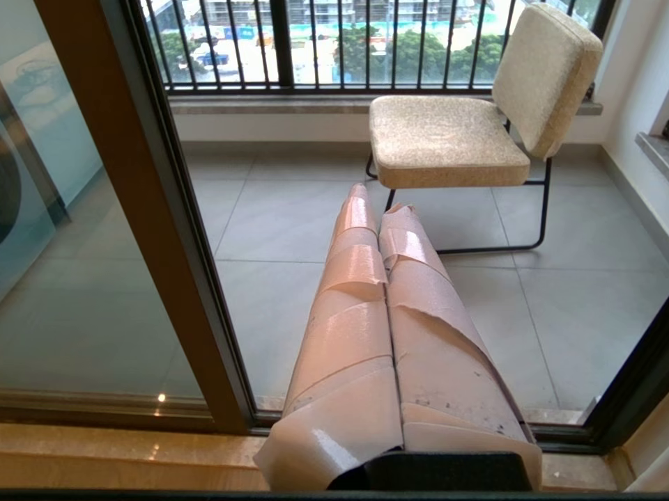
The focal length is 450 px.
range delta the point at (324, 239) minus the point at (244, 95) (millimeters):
-450
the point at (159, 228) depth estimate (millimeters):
746
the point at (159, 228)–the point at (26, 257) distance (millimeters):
294
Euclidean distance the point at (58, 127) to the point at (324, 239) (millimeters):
1330
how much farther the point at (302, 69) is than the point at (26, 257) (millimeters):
1476
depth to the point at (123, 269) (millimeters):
831
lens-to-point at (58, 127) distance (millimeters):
637
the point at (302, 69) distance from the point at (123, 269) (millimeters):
1767
